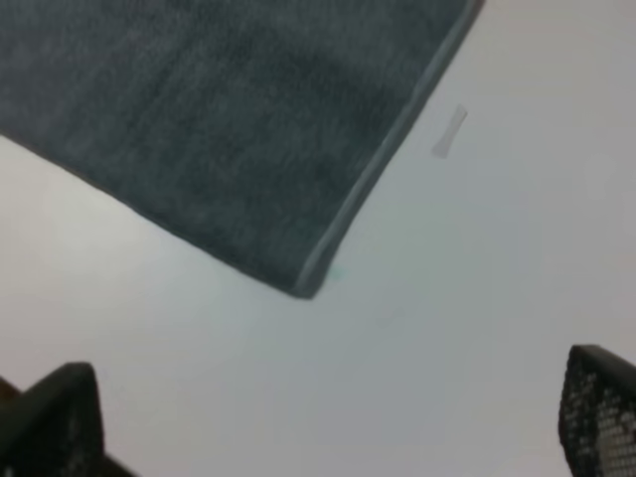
1. How far back from the lens is pixel [140, 125], in millimetres? Digits only.
398
2. In this image, is pixel [409, 273] over 600 mm away from the camera? Return a boolean.
false
3. Determine whether pixel [15, 74] is located at a distance greater than 800 mm from the camera. Return a boolean.
false
4. How far off is pixel [321, 22] from whoever took this picture, in millimetres? Digits only.
416
5. the depth at pixel [475, 40], in millimetres? Digits only.
432
